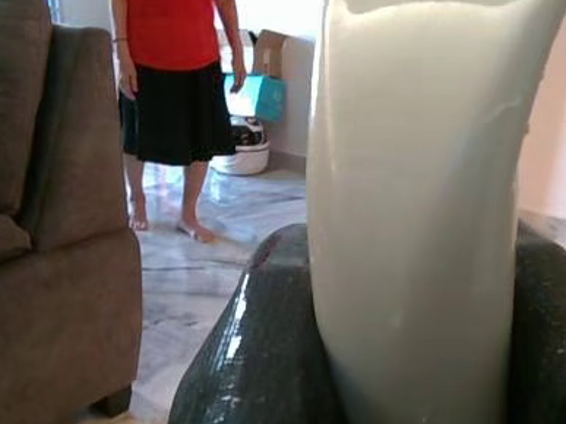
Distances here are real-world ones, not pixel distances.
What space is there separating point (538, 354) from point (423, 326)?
0.012m

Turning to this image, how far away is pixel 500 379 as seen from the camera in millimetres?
60

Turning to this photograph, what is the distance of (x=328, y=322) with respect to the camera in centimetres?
6.1

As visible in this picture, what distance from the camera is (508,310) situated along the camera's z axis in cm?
5.9

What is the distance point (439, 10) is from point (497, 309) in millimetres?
30

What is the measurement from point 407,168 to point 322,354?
0.067 feet

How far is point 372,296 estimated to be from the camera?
5.8 cm

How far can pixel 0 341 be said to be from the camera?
0.981 metres

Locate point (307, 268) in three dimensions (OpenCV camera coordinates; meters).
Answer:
(0.003, 0.006, 0.067)

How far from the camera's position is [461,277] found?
0.182 feet

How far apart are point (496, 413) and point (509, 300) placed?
0.042 feet

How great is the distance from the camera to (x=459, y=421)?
60 millimetres

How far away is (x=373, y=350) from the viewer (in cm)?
5.9

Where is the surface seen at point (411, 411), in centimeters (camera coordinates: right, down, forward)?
(1.3, 2.1, 6.0)

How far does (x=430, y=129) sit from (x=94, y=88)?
3.447 ft

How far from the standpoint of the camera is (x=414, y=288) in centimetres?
5.6

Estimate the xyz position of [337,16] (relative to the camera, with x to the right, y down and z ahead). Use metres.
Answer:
(0.006, -0.020, 0.062)

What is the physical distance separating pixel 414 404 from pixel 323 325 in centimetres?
1.2
